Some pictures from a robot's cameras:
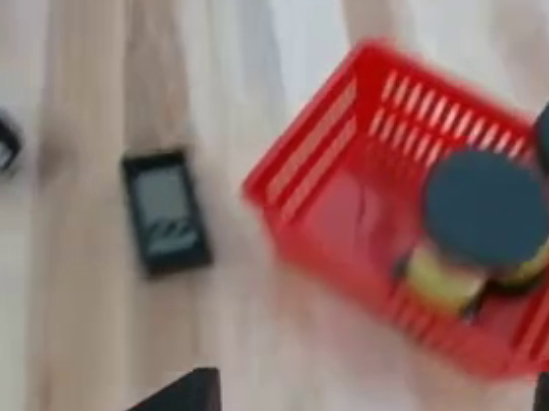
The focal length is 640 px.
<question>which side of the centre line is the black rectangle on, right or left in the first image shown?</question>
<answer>left</answer>
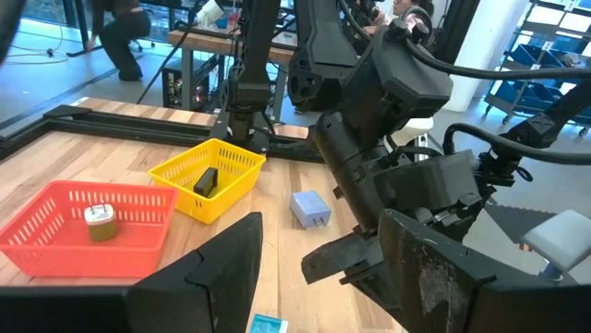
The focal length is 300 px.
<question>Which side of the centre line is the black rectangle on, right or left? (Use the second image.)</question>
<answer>left</answer>
